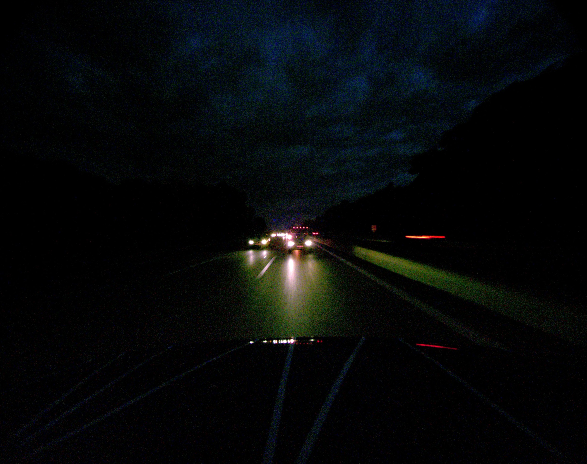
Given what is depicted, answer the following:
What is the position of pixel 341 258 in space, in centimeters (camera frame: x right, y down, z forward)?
(273, 143, 1206)

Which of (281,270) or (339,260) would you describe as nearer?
(281,270)

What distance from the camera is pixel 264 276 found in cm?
784

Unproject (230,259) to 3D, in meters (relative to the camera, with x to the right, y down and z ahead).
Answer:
(-4.10, 1.64, 13.24)

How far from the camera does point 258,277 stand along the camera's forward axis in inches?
304

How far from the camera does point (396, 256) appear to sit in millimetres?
7266

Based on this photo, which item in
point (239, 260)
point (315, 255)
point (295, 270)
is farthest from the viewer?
point (315, 255)

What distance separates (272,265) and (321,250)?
308 inches

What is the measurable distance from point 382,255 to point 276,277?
4.42 m

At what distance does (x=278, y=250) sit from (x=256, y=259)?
19.2ft

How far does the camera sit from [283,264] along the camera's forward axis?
422 inches

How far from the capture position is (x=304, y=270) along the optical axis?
8994 mm

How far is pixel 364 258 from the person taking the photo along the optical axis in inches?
415

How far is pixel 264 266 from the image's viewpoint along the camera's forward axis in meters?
10.4

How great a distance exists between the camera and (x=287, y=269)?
928 centimetres

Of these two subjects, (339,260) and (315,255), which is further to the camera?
(315,255)

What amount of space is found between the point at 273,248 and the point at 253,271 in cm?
1206

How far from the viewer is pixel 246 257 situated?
1451cm

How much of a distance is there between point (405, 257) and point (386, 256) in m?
1.33

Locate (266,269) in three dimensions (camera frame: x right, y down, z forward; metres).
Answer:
(-1.29, 1.61, 9.30)

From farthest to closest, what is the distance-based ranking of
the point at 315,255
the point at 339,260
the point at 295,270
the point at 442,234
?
the point at 442,234 > the point at 315,255 > the point at 339,260 > the point at 295,270

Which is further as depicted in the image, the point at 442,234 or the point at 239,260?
the point at 442,234

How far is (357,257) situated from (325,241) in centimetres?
1316
